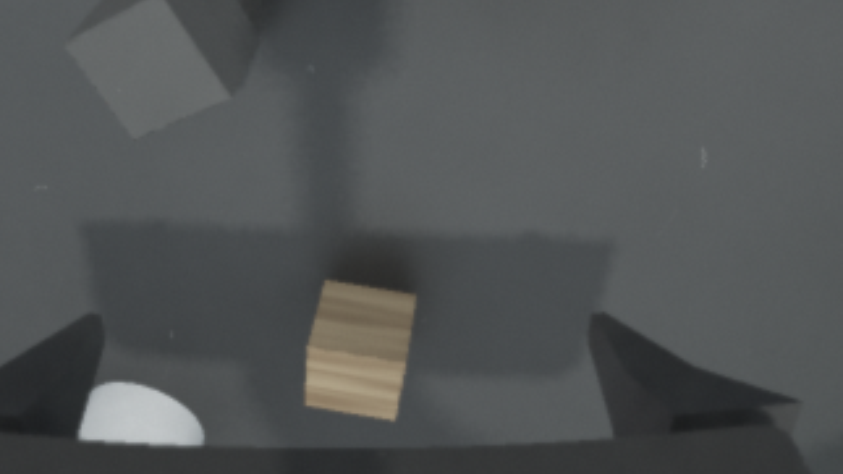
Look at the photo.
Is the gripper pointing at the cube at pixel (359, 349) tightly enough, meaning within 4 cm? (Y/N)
N
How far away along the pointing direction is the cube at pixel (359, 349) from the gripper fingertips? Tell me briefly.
About 7 cm along the axis.
